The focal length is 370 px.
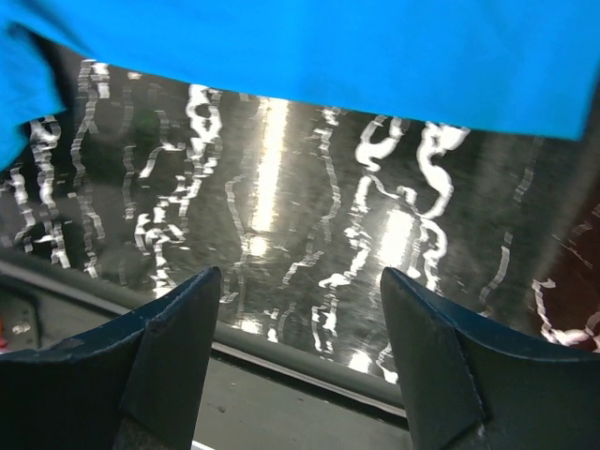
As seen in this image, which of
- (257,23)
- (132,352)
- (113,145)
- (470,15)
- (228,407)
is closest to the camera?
(132,352)

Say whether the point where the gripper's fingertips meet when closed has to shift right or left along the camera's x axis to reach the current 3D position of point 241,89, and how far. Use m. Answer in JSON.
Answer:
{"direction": "left", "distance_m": 0.042}

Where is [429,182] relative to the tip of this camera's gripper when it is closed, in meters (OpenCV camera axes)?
(0.085, -0.050, 0.093)

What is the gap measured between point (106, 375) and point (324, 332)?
25.4 cm

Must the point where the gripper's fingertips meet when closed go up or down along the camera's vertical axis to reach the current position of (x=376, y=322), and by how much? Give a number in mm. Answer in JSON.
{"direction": "down", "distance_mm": 54}

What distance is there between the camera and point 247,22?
0.785 feet

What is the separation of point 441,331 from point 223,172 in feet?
0.749

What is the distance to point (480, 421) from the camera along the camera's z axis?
68mm

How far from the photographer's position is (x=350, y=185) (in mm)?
258

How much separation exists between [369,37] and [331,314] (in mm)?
202

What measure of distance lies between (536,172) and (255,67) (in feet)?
0.629

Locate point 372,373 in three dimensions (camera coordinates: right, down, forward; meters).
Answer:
(0.057, 0.121, 0.305)

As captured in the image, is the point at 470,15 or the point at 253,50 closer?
the point at 470,15

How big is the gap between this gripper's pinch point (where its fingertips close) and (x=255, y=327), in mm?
192

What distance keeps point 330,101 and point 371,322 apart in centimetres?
16.8

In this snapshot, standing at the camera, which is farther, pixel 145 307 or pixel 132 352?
pixel 145 307

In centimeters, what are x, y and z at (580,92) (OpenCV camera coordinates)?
(15.4, -7.6, 20.2)

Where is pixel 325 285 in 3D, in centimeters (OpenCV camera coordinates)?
(1.7, 4.5, 29.0)

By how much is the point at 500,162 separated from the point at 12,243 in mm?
456

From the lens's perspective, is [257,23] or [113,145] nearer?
[257,23]

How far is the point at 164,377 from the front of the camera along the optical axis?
91 millimetres

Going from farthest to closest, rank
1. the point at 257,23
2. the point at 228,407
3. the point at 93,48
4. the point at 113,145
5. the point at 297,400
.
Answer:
1. the point at 228,407
2. the point at 297,400
3. the point at 113,145
4. the point at 93,48
5. the point at 257,23

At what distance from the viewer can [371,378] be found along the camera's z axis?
310 millimetres

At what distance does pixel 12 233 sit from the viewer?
1.228 feet

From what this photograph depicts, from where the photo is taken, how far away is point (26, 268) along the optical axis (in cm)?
38.6

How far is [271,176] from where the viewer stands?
0.273 meters

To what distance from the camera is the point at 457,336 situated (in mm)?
80
